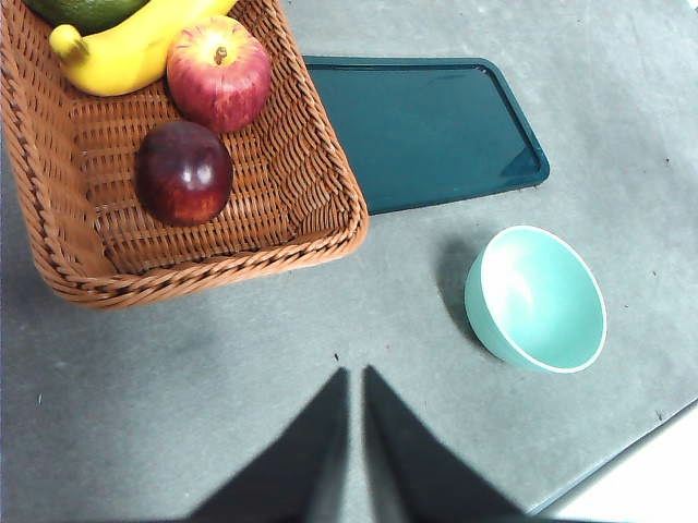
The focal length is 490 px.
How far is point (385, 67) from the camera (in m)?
0.50
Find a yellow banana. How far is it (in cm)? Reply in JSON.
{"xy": [131, 49], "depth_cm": 32.7}
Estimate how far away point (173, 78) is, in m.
0.33
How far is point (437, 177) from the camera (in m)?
0.47
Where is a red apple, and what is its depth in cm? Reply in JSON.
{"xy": [218, 72], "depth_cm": 32.5}
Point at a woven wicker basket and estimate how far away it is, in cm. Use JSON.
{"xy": [316, 185], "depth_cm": 35.9}
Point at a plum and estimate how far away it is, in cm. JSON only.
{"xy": [184, 172], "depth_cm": 29.3}
